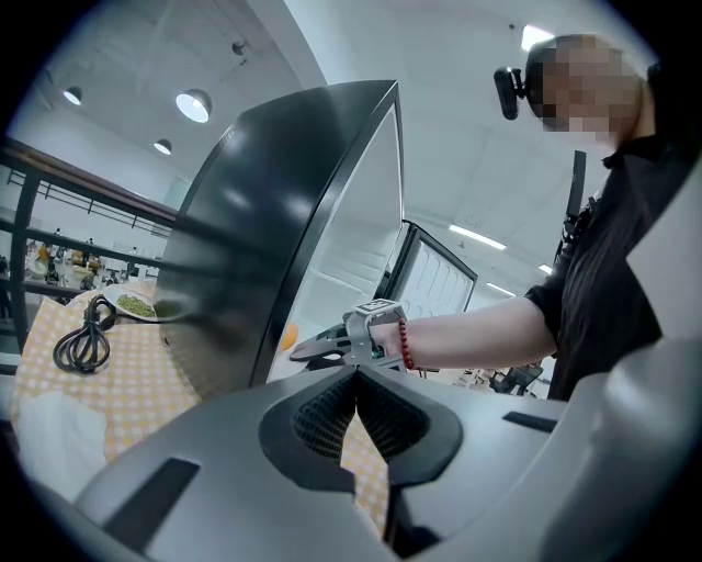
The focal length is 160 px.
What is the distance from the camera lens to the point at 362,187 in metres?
0.344

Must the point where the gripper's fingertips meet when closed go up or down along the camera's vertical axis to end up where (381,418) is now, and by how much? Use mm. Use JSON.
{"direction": "down", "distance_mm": 25}

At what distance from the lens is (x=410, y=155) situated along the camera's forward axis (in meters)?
2.427

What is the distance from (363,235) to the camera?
0.517 meters

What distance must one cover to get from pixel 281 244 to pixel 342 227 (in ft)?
1.441

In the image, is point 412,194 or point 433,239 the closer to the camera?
point 433,239

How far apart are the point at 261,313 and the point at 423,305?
1.738 ft

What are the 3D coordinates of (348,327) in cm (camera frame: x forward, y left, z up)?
(21.9, 0.7, -6.1)

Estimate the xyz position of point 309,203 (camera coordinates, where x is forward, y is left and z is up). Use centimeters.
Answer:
(12.5, 3.5, 6.4)

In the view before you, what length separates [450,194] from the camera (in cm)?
289.4

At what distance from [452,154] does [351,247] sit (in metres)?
2.972

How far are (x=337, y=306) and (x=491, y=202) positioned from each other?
3.788 m

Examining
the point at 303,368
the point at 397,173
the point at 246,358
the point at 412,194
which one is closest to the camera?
the point at 246,358

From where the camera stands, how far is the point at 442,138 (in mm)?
1885

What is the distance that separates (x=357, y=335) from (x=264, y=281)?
5.25 inches

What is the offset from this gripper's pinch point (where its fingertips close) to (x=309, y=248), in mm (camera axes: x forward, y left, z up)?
(22, 44, 81)

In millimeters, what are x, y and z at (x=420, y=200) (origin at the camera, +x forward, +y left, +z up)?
(3434, -1541, 1890)

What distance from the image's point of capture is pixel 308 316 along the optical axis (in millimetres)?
533

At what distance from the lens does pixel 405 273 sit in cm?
48.7

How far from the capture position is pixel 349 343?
223mm

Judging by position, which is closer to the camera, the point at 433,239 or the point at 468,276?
the point at 433,239

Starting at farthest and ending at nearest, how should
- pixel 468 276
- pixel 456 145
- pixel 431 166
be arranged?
pixel 431 166 > pixel 456 145 > pixel 468 276

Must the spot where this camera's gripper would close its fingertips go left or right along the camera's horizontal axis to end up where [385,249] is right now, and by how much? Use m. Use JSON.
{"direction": "right", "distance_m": 0.090}

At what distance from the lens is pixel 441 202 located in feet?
10.534

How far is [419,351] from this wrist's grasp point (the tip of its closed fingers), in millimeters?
121

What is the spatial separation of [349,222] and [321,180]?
1.377 feet
